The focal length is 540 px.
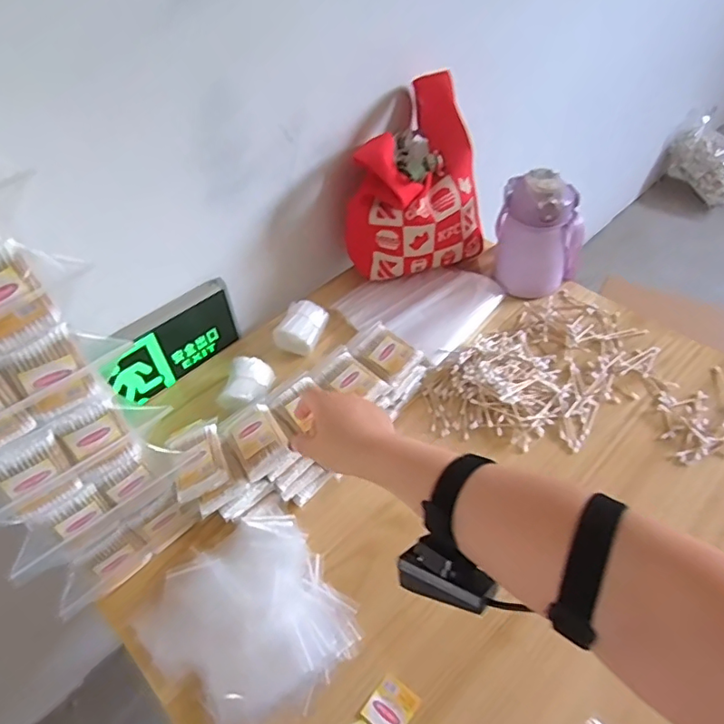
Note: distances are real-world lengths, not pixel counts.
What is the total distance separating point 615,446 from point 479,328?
0.840ft

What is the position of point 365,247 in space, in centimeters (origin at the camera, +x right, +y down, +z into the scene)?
(0.5, -17.7, 83.8)

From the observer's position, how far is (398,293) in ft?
2.833

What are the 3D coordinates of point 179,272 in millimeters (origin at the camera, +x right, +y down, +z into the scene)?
(-247, -121, 740)

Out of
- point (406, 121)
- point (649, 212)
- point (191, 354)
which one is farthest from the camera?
point (649, 212)

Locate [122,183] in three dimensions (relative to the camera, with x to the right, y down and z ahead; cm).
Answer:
(-29.9, -22.2, 68.7)

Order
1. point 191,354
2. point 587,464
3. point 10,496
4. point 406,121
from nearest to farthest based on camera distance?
point 10,496 → point 587,464 → point 191,354 → point 406,121

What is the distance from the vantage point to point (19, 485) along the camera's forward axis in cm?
45.2

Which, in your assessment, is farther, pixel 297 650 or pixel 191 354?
pixel 191 354

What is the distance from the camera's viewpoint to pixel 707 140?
6.046ft

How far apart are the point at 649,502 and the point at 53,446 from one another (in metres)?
0.608

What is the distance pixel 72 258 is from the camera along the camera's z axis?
2.218 feet

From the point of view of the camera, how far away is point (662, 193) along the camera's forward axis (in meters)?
2.015

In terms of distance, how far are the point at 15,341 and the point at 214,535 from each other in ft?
1.001

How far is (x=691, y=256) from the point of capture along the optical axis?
71.12 inches

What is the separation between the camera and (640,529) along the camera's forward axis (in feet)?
0.911

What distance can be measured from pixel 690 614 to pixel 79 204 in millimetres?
724

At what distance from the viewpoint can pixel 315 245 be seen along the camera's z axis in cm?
82.7

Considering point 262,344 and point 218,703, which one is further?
point 262,344

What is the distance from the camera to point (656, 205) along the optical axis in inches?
78.93

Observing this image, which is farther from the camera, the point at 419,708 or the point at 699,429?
the point at 699,429

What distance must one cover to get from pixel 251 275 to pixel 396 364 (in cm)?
26.8

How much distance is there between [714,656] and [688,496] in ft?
1.408
